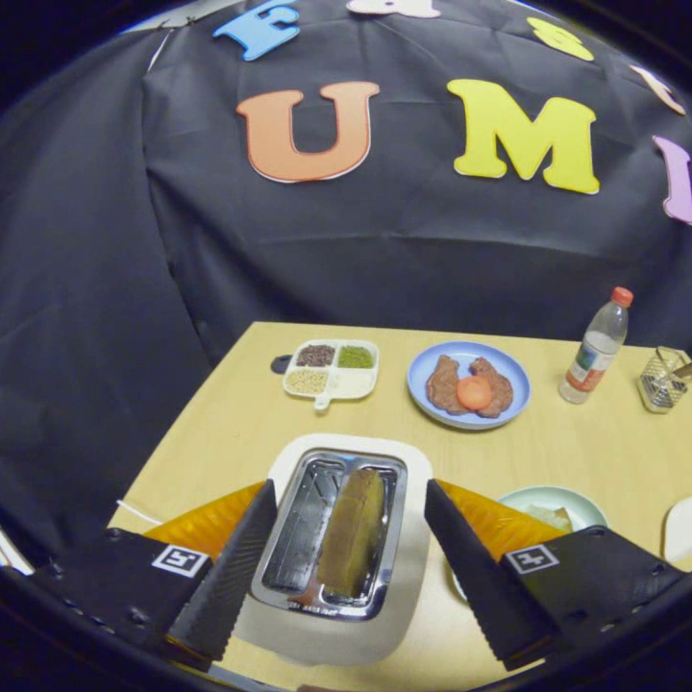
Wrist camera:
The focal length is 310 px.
What would you say the width of the small seasoning dish is? Answer: 6.3 in
I want to know how far the small seasoning dish @ (333, 363) is from the blue plate @ (462, 352). Answer: 9.5 in
what depth is the blue plate at Answer: 21.9 in
